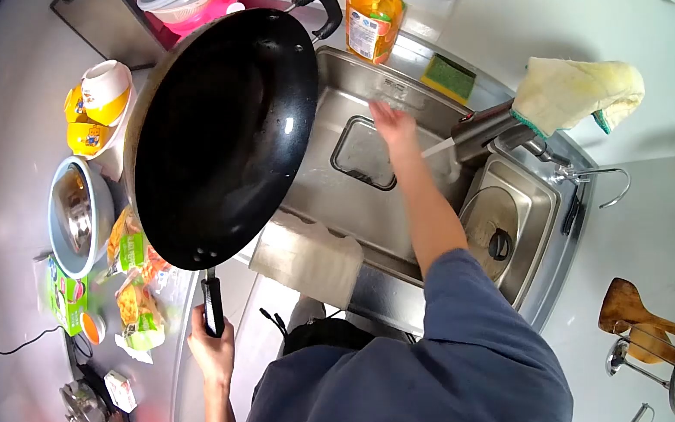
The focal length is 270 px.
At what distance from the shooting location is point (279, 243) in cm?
53.4

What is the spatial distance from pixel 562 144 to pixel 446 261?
1.795 feet

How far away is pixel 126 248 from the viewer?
0.425 metres

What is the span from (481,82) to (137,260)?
0.839 meters

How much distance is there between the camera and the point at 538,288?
1.725 ft

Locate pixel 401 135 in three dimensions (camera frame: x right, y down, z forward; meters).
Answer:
(0.114, -0.136, 0.457)

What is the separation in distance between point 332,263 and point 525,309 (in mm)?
516

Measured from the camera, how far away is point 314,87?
1.372 ft

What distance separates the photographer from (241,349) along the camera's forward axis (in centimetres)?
145.4

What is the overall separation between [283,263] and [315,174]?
283 millimetres

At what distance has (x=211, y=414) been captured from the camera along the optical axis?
0.949ft

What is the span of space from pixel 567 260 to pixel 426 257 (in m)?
0.495

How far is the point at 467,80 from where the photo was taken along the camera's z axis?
1.604 feet

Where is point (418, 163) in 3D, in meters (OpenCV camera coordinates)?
(0.136, -0.080, 0.427)

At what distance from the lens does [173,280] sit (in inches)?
21.41

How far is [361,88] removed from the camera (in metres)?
0.667

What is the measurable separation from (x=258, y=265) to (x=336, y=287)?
17.0cm

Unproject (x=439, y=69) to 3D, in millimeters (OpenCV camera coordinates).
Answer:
(219, -313, 494)
